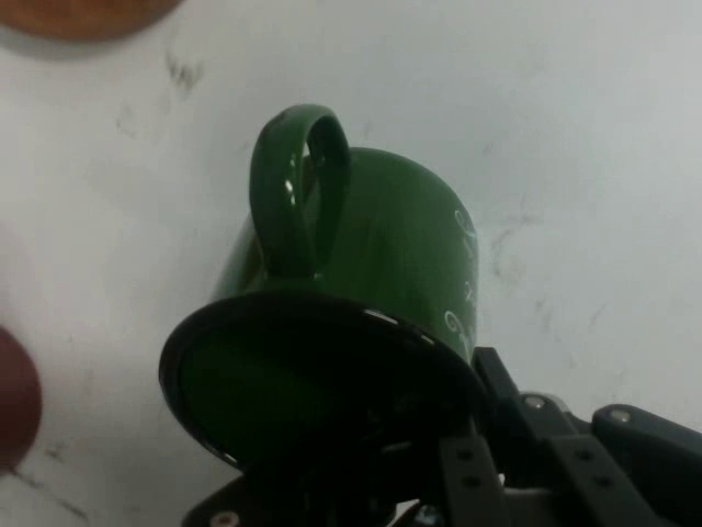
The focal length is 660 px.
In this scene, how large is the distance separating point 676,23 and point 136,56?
0.244 meters

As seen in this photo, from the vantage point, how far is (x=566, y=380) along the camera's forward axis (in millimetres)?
295

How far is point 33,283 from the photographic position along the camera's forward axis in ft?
1.050

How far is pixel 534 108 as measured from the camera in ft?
0.974

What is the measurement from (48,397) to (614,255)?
27.0 centimetres

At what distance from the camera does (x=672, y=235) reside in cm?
29.1

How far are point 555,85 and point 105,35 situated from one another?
207 millimetres

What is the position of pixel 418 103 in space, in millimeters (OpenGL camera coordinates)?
(30, 72, -302)

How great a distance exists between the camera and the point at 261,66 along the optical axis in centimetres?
30.9

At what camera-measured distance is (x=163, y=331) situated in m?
0.314

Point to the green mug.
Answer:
(373,253)

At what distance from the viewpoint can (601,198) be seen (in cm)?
29.4

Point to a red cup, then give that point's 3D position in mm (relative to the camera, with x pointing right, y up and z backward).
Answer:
(17, 397), at (-158, -64, -317)

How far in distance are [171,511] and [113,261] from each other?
121 millimetres

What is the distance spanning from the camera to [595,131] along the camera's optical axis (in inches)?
11.58

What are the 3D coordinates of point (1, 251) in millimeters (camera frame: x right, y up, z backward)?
(-168, 5, -321)
